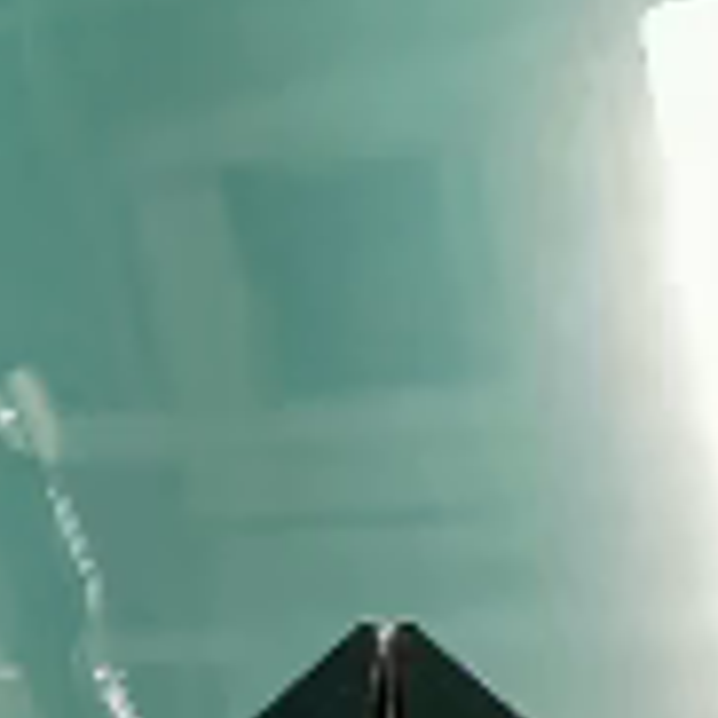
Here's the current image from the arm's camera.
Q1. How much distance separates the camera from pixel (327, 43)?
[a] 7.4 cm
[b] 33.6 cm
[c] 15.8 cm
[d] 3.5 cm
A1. [b]

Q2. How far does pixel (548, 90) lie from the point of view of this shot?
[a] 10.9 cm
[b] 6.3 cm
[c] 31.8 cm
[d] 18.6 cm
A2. [c]

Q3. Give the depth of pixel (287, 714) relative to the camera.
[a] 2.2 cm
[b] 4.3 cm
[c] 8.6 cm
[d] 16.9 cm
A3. [d]

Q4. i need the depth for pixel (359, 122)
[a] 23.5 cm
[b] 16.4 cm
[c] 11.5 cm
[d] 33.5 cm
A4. [d]

